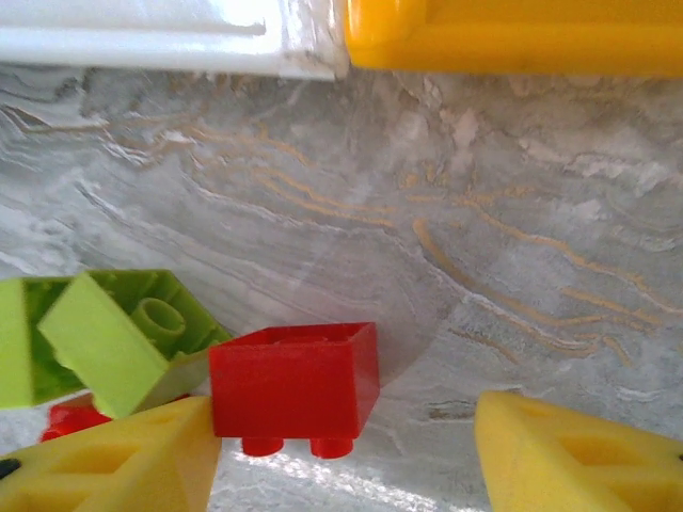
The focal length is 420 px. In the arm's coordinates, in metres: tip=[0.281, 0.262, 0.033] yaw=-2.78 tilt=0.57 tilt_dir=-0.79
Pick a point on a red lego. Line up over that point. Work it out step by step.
Red lego: pixel (285, 383)
Spot straight below the gripper: (347, 414)
Offset right in the picture ≈ -0.010 m
Offset up in the picture ≈ 0.009 m
Picture right, in the arm's axes = (cos(yaw), sin(yaw)) = (cos(-2.78), sin(-2.78)) = (-0.935, -0.354)
Picture up, in the arm's axes = (-sin(yaw), cos(yaw)) = (0.354, -0.935)
Move = offset right × picture right + offset up × picture up = -0.010 × (-0.935, -0.354) + 0.009 × (0.354, -0.935) = (0.013, -0.005) m
Goal = tip + move = (0.281, 0.262) + (0.013, -0.005) = (0.294, 0.257) m
Length of the move = √(0.013² + (-0.005)²) = 0.014 m
Lined up before the move (within 0.02 m)? 0.014 < 0.02, so yes
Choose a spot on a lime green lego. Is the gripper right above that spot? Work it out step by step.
Lime green lego: pixel (34, 379)
Spot straight below the gripper: (347, 414)
Offset right in the picture ≈ -0.075 m
Offset up in the picture ≈ 0.008 m
Picture right, in the arm's axes = (cos(yaw), sin(yaw)) = (cos(-2.78), sin(-2.78)) = (-0.935, -0.354)
Picture up, in the arm's axes = (-sin(yaw), cos(yaw)) = (0.354, -0.935)
Move = offset right × picture right + offset up × picture up = -0.075 × (-0.935, -0.354) + 0.008 × (0.354, -0.935) = (0.073, 0.019) m
Goal = tip + move = (0.281, 0.262) + (0.073, 0.019) = (0.354, 0.281) m
Length of the move = √(0.073² + 0.019²) = 0.075 m
Lined up (within 0.02 m)? 0.075 ≥ 0.02, so no
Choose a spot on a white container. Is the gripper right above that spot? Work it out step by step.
White container: pixel (279, 37)
Spot straight below the gripper: (347, 414)
Offset right in the picture ≈ -0.009 m
Offset up in the picture ≈ 0.079 m
Picture right, in the arm's axes = (cos(yaw), sin(yaw)) = (cos(-2.78), sin(-2.78)) = (-0.935, -0.354)
Picture up, in the arm's axes = (-sin(yaw), cos(yaw)) = (0.354, -0.935)
Move = offset right × picture right + offset up × picture up = -0.009 × (-0.935, -0.354) + 0.079 × (0.354, -0.935) = (0.036, -0.071) m
Goal = tip + move = (0.281, 0.262) + (0.036, -0.071) = (0.317, 0.191) m
Length of the move = √(0.036² + (-0.071)²) = 0.080 m
Lined up (within 0.02 m)? 0.080 ≥ 0.02, so no
